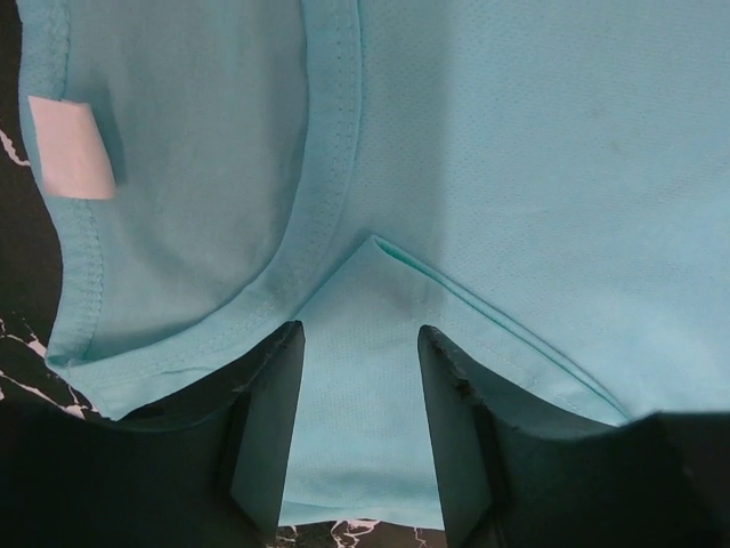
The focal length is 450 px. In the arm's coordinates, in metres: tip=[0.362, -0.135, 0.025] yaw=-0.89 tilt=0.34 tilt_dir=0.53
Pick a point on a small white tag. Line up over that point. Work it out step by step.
Small white tag: at (72, 147)
Going straight down, the gripper lands at: (359, 312)
Error right in the picture ~ -0.076 m
Error up in the picture ~ 0.062 m
Picture right, in the arm's axes = (cos(yaw), sin(yaw)) = (cos(-0.89), sin(-0.89)) = (0.629, -0.777)
Picture up, in the arm's axes = (-sin(yaw), cos(yaw)) = (0.777, 0.629)
Move = error right * picture right + error up * picture up = -0.076 * (0.629, -0.777) + 0.062 * (0.777, 0.629) = (0.000, 0.098) m
New position = tip + move = (0.362, -0.135) + (0.000, 0.098) = (0.362, -0.037) m
Distance to move = sqrt(0.000**2 + 0.098**2) = 0.098 m
Lined up already (within 0.02 m)? 0.098 >= 0.02, so no
